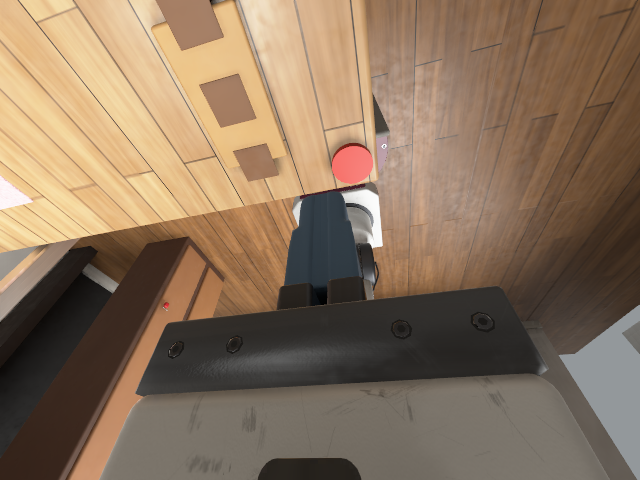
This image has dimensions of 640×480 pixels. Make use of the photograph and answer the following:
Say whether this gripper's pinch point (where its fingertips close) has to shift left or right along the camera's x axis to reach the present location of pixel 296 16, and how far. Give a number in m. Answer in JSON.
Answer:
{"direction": "left", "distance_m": 0.045}

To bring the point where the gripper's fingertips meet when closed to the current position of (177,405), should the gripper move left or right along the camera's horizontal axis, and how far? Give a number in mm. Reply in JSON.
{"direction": "left", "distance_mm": 38}

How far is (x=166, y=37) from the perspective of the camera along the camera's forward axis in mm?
440

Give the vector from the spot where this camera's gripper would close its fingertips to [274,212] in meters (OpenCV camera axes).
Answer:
(-0.353, -0.201, 1.782)

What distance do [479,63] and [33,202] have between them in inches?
72.72

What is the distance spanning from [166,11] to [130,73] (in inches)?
5.93

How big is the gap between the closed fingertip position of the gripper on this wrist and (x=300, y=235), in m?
0.03

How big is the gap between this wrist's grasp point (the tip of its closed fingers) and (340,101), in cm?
48.3

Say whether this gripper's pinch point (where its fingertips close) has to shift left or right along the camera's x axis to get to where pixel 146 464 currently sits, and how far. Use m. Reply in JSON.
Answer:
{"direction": "left", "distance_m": 0.041}

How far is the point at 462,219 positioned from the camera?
1942mm

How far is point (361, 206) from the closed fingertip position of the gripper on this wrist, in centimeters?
87.9

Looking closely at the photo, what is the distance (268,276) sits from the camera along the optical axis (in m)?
2.51

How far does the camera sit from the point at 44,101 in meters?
0.53

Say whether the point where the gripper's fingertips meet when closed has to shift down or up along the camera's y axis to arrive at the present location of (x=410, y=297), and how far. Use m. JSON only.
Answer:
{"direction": "down", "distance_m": 0.024}

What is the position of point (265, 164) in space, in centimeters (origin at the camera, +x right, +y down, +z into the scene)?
(-13.3, -18.4, 61.0)

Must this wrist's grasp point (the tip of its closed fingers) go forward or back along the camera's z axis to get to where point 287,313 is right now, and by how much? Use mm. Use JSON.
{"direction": "back", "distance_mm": 62}

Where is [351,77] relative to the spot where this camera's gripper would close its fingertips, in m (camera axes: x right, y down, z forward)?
(0.057, -0.310, 0.361)

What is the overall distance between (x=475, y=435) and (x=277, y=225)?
200.6 cm

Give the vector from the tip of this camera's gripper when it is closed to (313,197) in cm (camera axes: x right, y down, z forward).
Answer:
(-0.8, -1.0, -1.5)

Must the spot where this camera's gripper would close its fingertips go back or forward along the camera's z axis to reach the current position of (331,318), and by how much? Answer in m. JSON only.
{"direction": "back", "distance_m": 0.066}
